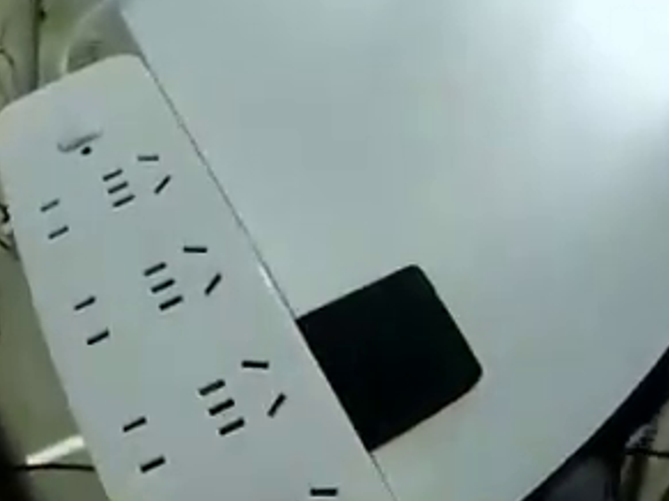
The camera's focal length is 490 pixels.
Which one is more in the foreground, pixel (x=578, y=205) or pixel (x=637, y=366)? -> pixel (x=637, y=366)
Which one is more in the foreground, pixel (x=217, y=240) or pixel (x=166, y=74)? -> pixel (x=217, y=240)
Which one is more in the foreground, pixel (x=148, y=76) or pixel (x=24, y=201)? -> pixel (x=24, y=201)
